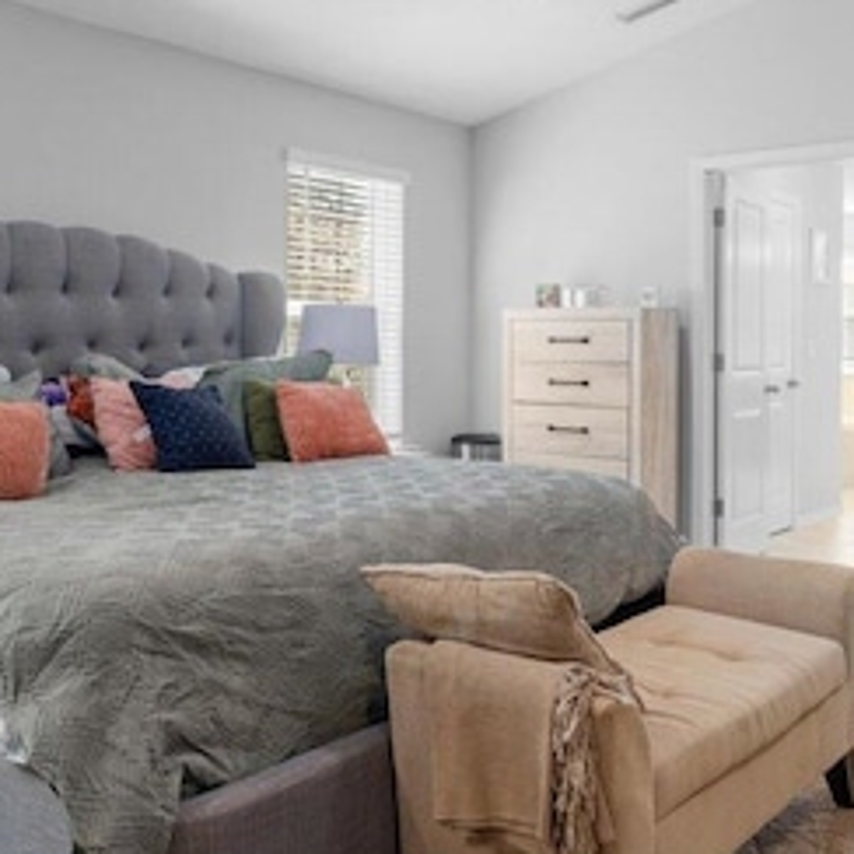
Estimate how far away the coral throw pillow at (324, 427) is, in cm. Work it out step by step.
Edges: (280, 428), (381, 428)
Actual size ≈ 34.0 cm
Size in the image = 381 - 280 = 101 px
Focal length ≈ 1080 px
Distance = focal length · actual size / size in the image = 1080 · 34.0 / 101 = 363.6 cm
